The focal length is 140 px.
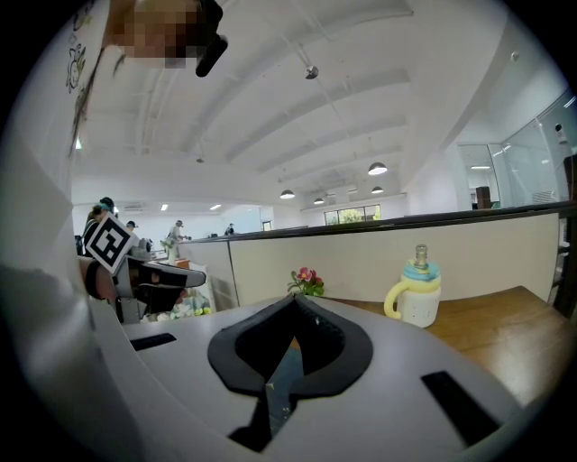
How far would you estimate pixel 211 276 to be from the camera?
3.626 feet

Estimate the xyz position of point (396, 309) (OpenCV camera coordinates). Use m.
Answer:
(0.282, 0.226, 0.294)

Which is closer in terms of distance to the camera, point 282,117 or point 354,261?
point 354,261

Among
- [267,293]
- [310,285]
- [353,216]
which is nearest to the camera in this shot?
[310,285]

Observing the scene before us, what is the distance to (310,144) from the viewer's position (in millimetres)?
3668

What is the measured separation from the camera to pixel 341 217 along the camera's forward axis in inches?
212.31

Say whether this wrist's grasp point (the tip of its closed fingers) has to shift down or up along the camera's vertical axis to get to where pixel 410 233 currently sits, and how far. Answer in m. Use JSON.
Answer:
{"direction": "up", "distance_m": 0.040}

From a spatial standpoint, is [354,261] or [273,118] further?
[273,118]

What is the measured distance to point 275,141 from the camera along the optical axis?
3447 millimetres

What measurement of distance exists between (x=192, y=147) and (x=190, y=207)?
7.181 feet

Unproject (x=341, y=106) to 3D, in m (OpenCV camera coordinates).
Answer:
(1.036, -2.734, 2.353)

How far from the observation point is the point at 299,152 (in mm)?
3930

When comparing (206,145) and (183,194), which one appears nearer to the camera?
(206,145)

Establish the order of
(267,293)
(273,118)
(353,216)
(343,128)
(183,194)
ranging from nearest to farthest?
1. (267,293)
2. (273,118)
3. (343,128)
4. (183,194)
5. (353,216)

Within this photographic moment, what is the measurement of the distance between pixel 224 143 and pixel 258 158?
3.855 ft

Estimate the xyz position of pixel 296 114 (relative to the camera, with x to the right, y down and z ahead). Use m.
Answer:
(0.027, -2.670, 2.615)

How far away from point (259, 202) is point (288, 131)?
8.979 feet

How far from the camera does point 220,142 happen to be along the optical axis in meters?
3.072

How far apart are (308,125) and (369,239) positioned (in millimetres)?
3683

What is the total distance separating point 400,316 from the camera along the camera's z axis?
267 mm

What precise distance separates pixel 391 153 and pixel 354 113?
2.133 m

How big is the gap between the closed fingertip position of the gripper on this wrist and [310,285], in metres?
0.333

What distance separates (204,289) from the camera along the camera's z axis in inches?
31.63

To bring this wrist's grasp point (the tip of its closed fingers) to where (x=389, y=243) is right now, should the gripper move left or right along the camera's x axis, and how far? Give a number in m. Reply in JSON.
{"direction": "right", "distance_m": 0.308}

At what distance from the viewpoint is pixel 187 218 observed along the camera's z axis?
4.243 m

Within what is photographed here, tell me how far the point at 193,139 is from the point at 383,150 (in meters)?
5.562

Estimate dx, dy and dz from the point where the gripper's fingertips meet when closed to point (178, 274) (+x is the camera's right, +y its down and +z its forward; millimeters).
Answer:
(-154, 10, 42)
